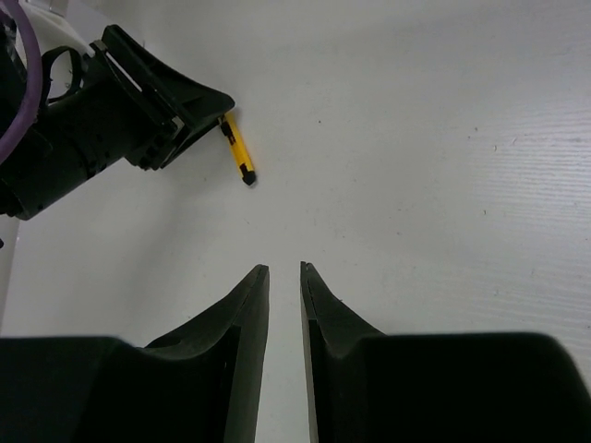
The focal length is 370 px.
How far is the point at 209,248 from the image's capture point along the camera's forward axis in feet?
1.238

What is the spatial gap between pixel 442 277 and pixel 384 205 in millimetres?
68

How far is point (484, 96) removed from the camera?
251 millimetres

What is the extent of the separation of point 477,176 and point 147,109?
249 mm

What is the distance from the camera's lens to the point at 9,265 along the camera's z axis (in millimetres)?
635

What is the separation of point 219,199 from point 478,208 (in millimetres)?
242

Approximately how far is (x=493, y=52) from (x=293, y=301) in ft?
0.792

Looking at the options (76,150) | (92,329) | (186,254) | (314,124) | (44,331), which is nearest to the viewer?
(76,150)

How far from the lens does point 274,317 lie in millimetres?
324

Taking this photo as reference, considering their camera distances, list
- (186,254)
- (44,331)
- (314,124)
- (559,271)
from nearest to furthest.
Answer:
1. (559,271)
2. (314,124)
3. (186,254)
4. (44,331)

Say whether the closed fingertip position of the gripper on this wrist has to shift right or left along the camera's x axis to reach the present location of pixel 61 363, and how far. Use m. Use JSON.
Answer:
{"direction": "left", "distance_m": 0.016}

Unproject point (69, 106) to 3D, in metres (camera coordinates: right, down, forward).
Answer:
(-0.160, -0.083, 0.254)

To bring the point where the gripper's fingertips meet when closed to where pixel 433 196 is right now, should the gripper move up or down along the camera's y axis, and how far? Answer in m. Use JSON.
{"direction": "up", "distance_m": 0.039}

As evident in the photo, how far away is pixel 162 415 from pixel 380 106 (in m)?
0.287

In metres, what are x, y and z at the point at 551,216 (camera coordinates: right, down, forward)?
(0.157, -0.005, 0.223)

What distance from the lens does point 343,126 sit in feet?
1.009

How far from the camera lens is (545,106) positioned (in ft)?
0.756

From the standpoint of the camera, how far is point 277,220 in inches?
13.16

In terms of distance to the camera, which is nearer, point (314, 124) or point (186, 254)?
point (314, 124)

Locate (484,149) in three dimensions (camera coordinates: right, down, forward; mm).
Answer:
(128, -51, 247)

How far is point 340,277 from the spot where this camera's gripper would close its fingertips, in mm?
153

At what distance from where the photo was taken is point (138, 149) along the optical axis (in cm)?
31.2

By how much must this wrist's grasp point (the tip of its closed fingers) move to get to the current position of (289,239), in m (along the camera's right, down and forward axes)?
(-0.002, -0.006, 0.176)

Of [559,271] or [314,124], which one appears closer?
[559,271]

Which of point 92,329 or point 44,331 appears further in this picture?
point 44,331

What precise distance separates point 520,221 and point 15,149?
1.054 ft

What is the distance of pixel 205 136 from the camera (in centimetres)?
39.8
